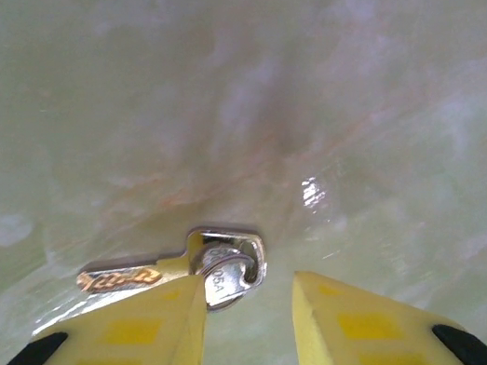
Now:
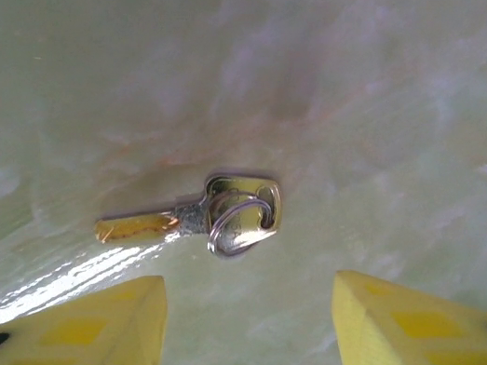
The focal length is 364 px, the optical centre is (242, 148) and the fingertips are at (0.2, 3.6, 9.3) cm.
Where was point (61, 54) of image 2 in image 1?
[65, 105]
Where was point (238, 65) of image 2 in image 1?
[236, 104]
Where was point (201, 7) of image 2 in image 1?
[195, 51]
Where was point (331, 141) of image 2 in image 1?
[339, 172]
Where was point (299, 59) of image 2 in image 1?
[298, 94]
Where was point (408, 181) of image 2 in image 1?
[427, 210]
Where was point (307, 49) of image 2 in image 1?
[306, 84]
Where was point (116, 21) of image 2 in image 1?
[115, 71]
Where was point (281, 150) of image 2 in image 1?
[287, 184]
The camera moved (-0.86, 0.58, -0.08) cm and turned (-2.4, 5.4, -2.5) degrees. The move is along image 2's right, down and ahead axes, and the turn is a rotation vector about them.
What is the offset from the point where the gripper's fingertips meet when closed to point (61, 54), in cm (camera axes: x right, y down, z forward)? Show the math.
In image 1: (65, 105)
Lens distortion: small
Corrected for the turn = (65, 105) rotated by (2.4, -5.4, 2.5) degrees = (22, 78)
Parallax in x = 22 - 61 = -39 px
Pixels from centre = 22 - 242 = -220 px
Depth = (focal length * move right - pixels from centre * move ahead) / parallax = (364 * (-0.86) - (-220) * (-0.08)) / (-39) = (-313.04 - 17.6) / (-39) = -330.64 / (-39) = 8.5 cm
Right of the camera = (x - centre x) * depth / focal length = (61 - 242) * 8.5 / 364 = -4.2 cm
Down from the camera = (y - centre y) * depth / focal length = (54 - 148) * 8.5 / 364 = -2.2 cm
From the fingertips = (right, down, depth) - fingertips = (-4.2, -2.2, 8.5) - (0.2, 3.6, 9.3) = (-4.4, -5.8, -0.8) cm
Between the fingers? no
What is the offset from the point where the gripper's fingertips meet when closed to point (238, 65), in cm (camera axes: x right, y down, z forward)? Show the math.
In image 1: (236, 104)
Lens distortion: small
Corrected for the turn = (236, 104) rotated by (2.4, -5.4, 2.5) degrees = (204, 87)
Parallax in x = 204 - 238 = -34 px
Pixels from centre = 204 - 242 = -38 px
Depth = (focal length * move right - pixels from centre * move ahead) / parallax = (364 * (-0.86) - (-38) * (-0.08)) / (-34) = (-313.04 - 3.04) / (-34) = -316.08 / (-34) = 9.3 cm
Right of the camera = (x - centre x) * depth / focal length = (238 - 242) * 9.3 / 364 = -0.1 cm
Down from the camera = (y - centre y) * depth / focal length = (65 - 148) * 9.3 / 364 = -2.1 cm
From the fingertips = (right, down, depth) - fingertips = (-0.1, -2.1, 9.3) - (0.2, 3.6, 9.3) = (-0.3, -5.7, 0.0) cm
Between the fingers? no
